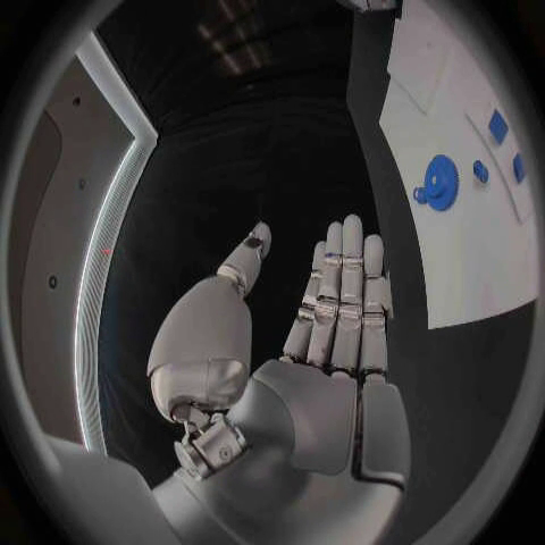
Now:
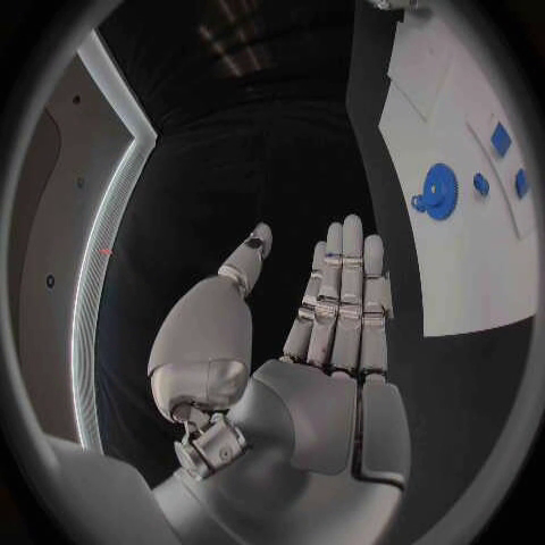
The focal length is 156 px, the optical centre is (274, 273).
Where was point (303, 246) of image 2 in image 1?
[303, 246]
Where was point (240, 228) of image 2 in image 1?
[240, 228]
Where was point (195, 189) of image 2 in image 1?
[196, 188]
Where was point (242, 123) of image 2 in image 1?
[242, 121]
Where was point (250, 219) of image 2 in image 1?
[250, 219]
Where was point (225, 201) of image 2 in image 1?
[226, 199]
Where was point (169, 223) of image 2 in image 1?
[170, 222]
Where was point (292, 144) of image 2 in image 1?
[292, 142]
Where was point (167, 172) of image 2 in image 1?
[168, 171]
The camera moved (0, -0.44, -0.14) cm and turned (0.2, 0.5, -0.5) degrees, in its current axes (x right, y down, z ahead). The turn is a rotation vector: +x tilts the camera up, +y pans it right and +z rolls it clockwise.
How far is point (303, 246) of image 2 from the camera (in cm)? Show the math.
Match in image 1: (303, 246)
Lens distortion: too large to triangulate
Depth by eye ≈ 44.6 cm
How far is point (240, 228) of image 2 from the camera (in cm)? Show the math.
Match in image 1: (240, 228)
Lens distortion: too large to triangulate
Depth by eye ≈ 52.6 cm
